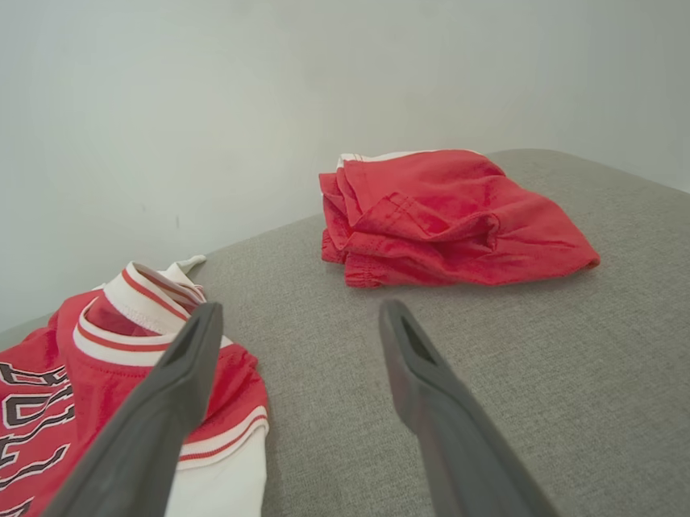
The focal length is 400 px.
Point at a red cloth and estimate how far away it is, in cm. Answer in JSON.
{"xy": [434, 222], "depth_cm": 23.1}
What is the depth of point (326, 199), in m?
0.300
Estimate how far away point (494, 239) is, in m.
0.220
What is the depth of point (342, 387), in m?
0.205
